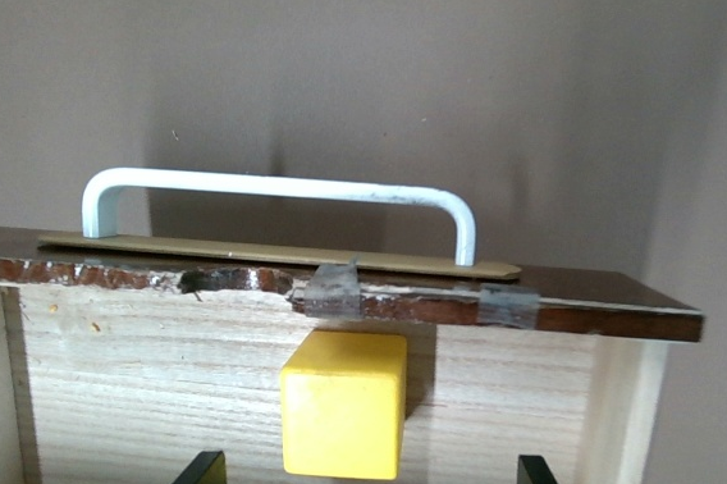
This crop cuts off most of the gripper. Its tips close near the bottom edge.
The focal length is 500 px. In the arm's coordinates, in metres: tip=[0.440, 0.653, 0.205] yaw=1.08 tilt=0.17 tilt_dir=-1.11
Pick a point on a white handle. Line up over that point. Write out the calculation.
White handle: at (100, 201)
Going straight down, the gripper lands at: (391, 407)
Error right in the image: about -0.123 m
Error up in the image: about 0.083 m
Image right, in the arm's axes = (cos(yaw), sin(yaw)) = (cos(1.08), sin(1.08)) = (0.471, 0.882)
Image up, in the arm's axes = (-sin(yaw), cos(yaw)) = (-0.882, 0.471)
Move = error right * image right + error up * image up = -0.123 * (0.471, 0.882) + 0.083 * (-0.882, 0.471) = (-0.131, -0.069) m
Goal = tip + move = (0.440, 0.653) + (-0.131, -0.069) = (0.309, 0.584) m
Distance to move = sqrt((-0.131)^2 + (-0.069)^2) = 0.148 m
Lined up already (within 0.02 m)? 0.148 >= 0.02, so no
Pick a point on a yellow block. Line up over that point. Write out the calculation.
Yellow block: at (342, 379)
Going straight down, the gripper lands at: (391, 407)
Error right in the image: about -0.020 m
Error up in the image: about 0.012 m
Image right, in the arm's axes = (cos(yaw), sin(yaw)) = (cos(1.08), sin(1.08)) = (0.471, 0.882)
Image up, in the arm's axes = (-sin(yaw), cos(yaw)) = (-0.882, 0.471)
Move = error right * image right + error up * image up = -0.020 * (0.471, 0.882) + 0.012 * (-0.882, 0.471) = (-0.020, -0.012) m
Goal = tip + move = (0.440, 0.653) + (-0.020, -0.012) = (0.420, 0.641) m
Distance to move = sqrt((-0.020)^2 + (-0.012)^2) = 0.023 m
Lined up already (within 0.02 m)? 0.023 >= 0.02, so no
